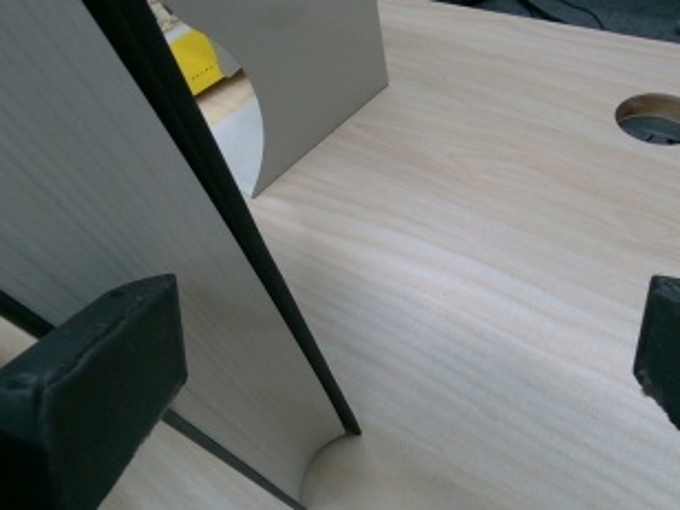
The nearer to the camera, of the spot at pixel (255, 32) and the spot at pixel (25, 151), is the spot at pixel (25, 151).
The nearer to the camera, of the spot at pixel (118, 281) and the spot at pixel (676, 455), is the spot at pixel (118, 281).
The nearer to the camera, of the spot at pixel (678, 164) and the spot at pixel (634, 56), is the spot at pixel (678, 164).
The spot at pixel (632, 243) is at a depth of 23.1 centimeters.
